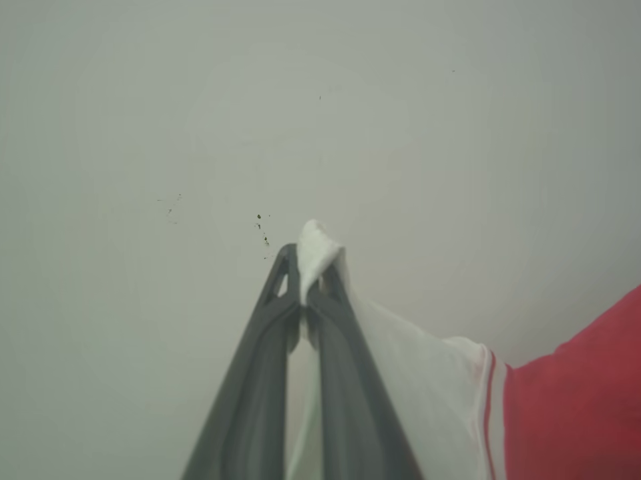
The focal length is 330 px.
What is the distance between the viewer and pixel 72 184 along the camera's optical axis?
13.46 inches

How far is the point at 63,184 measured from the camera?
340 millimetres

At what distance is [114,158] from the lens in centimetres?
34.9

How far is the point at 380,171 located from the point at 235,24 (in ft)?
0.818

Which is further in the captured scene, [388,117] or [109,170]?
[388,117]

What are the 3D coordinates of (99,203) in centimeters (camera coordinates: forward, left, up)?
(34.7, 24.3, 4.0)

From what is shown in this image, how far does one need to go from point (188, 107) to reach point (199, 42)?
8.2 centimetres

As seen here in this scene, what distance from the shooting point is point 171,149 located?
1.179ft

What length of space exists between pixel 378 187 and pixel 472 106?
0.165 metres

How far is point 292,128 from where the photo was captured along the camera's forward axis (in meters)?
0.381

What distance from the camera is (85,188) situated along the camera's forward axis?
13.56 inches

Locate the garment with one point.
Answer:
(623, 380)

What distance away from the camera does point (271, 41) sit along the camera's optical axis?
384 millimetres

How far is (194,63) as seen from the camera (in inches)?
14.52

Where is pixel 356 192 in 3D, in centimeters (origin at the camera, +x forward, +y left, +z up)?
(39.6, -4.5, 5.9)

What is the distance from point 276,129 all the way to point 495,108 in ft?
0.931
